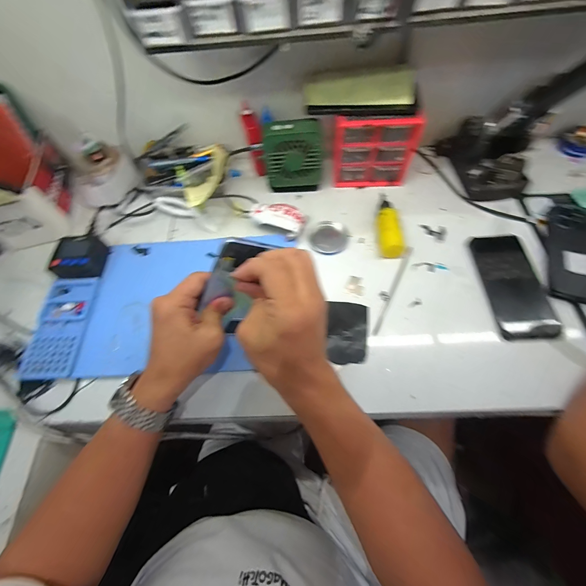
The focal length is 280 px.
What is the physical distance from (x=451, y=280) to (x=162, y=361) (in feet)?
1.330

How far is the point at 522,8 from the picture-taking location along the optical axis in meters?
0.304

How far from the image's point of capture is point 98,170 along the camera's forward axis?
1.656ft

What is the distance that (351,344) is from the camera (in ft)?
1.280

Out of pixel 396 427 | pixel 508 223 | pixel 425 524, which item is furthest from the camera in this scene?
pixel 396 427

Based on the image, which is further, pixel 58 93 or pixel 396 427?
pixel 58 93

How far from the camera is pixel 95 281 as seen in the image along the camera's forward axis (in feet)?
1.447

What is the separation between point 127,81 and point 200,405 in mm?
483

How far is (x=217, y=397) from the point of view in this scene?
375 mm

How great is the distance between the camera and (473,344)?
373mm

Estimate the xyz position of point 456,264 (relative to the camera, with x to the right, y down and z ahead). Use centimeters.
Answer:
(25.3, -4.5, 43.7)

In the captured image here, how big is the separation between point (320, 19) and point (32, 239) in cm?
54.8

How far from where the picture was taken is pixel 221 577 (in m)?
0.288

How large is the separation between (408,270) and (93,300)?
484 mm

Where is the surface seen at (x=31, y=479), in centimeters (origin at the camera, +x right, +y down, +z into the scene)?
(-32.1, 22.9, 34.7)

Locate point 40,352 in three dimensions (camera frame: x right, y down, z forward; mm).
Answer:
(-353, 83, 395)

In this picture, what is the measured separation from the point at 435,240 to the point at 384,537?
0.398 m

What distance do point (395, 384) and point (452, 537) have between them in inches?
5.96

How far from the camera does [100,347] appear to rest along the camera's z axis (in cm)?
40.2

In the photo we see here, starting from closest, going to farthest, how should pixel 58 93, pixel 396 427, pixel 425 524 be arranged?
pixel 425 524
pixel 396 427
pixel 58 93

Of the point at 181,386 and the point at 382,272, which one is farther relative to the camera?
the point at 382,272

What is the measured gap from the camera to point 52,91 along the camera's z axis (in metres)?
0.923

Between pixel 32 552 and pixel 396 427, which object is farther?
pixel 396 427
